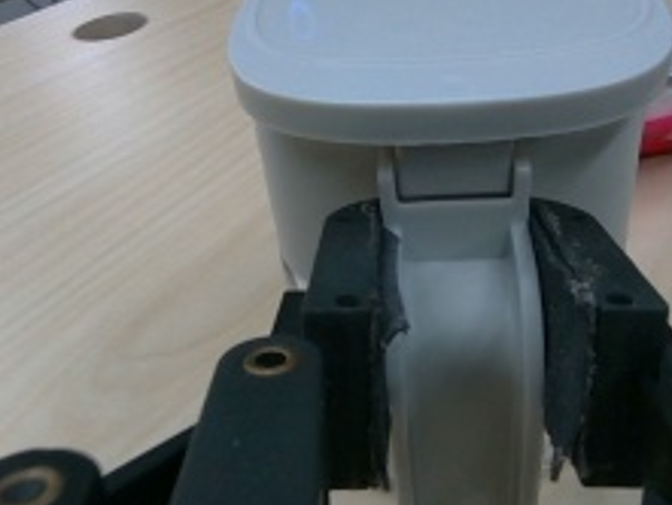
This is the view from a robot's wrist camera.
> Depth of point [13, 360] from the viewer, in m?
About 0.224 meters
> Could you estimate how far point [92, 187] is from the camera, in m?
About 0.297 meters
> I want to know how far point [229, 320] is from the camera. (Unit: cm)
About 22.5 centimeters
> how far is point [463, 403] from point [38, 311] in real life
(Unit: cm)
About 19.3 centimeters
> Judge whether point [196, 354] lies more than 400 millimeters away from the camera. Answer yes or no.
No
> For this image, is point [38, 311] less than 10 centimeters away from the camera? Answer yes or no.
No
